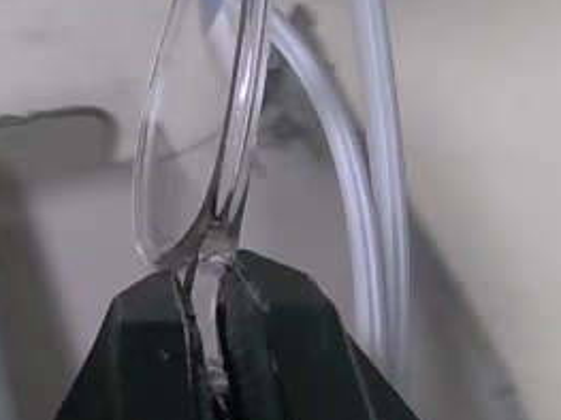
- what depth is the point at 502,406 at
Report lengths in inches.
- 7.5 in
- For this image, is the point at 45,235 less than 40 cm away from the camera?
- yes
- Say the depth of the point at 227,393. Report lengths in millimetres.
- 80 mm
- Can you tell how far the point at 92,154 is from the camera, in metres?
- 0.193 m
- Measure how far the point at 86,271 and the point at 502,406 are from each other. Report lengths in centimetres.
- 9.4 cm
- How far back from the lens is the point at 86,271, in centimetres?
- 17.6 cm
